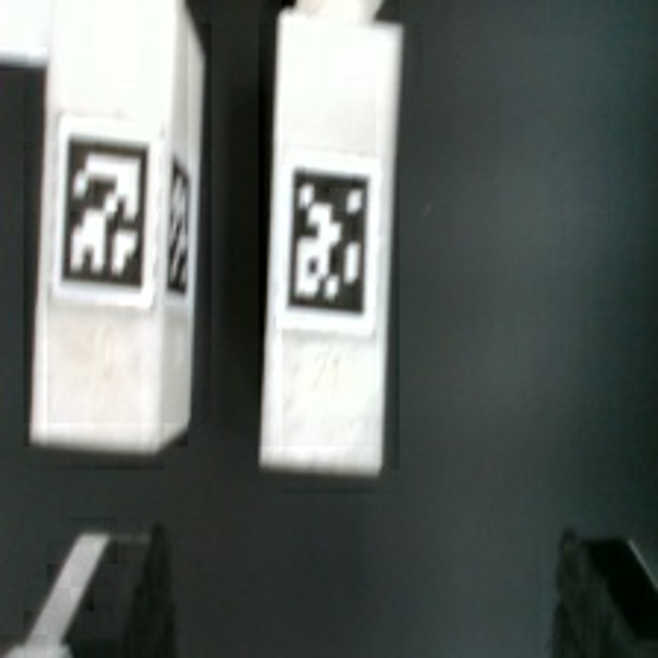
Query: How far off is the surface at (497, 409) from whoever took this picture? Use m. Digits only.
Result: 0.147
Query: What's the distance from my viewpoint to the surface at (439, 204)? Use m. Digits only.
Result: 0.146
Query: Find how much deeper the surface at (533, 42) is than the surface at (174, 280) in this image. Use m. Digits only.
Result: 0.026
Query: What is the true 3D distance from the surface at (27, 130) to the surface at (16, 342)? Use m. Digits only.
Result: 0.035
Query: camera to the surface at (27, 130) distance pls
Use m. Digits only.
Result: 0.137
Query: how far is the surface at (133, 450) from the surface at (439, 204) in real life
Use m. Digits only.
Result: 0.103
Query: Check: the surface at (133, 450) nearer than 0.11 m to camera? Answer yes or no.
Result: No.
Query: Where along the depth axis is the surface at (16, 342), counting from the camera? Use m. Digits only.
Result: 0.137
